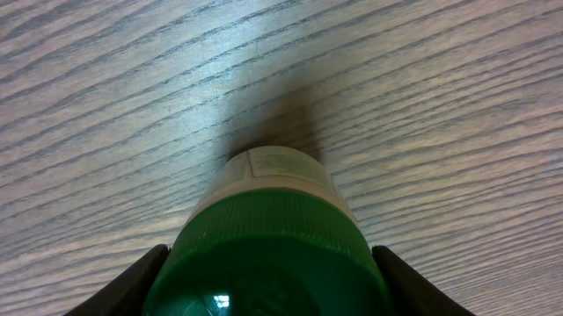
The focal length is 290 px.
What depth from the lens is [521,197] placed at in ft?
0.574

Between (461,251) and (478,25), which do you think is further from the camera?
(461,251)

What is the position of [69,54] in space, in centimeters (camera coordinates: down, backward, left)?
(-5.1, -14.0, 10.4)

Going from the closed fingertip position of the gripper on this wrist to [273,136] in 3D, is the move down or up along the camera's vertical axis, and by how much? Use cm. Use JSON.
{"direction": "up", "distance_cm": 4.6}

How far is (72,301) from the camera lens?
0.594 feet

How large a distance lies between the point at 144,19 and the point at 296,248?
133 millimetres

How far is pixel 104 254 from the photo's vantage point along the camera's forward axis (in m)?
0.173

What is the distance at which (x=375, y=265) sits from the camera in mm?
76

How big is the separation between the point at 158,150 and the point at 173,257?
0.324 ft

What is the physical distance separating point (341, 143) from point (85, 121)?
5.43 inches

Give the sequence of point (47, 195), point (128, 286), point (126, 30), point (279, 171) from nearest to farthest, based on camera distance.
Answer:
point (128, 286) → point (279, 171) → point (126, 30) → point (47, 195)

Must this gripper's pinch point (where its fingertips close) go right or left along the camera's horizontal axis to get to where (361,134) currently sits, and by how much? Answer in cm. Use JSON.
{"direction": "right", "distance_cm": 4.6}

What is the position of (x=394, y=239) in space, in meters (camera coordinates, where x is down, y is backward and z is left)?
(0.052, -0.179, -0.073)

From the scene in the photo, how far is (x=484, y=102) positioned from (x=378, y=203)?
0.081 metres

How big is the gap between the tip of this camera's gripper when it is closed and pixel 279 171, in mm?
31

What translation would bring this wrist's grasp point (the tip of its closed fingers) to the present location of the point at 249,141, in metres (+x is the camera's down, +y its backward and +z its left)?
(-0.043, -0.062, 0.016)

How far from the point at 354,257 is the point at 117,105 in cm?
13.9

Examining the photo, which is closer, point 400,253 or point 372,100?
point 372,100

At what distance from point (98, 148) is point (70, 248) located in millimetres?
68

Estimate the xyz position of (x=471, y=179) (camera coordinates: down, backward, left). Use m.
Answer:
(0.014, -0.170, -0.116)

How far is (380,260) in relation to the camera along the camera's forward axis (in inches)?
3.31

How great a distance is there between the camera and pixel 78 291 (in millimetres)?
179

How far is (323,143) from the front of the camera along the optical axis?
15.9 centimetres

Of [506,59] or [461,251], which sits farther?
[461,251]

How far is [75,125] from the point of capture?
150 millimetres

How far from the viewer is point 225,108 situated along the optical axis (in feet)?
0.495

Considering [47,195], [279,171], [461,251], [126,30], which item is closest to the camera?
[279,171]
